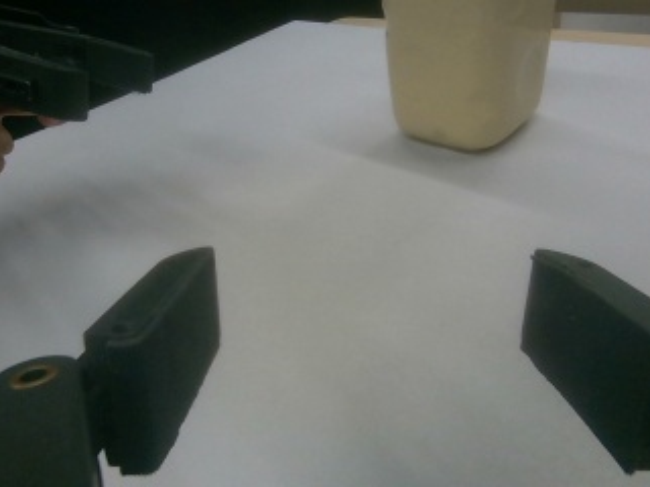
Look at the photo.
The camera is separated from the spot at (628, 376) by seventy millimetres.
Seen from the camera, the spot at (126, 345) lies at a depth of sixty-four millimetres.
Of the two, the spot at (19, 262) and the cup located at (470, 65), the farther is the spot at (19, 262).
Judging by eye, the spot at (319, 29) is five hundred eighty-seven millimetres from the camera.
The spot at (19, 262) lies at a distance from the cup located at (470, 65) of about three hundred five millimetres.
Along the camera's viewing axis, the spot at (336, 350) is one hundred ninety-one millimetres out.
The range from the camera to the spot at (120, 380) is sixty-six millimetres.
The 3D distance between the spot at (336, 350) and the spot at (319, 29) comes to five hundred seventeen millimetres.
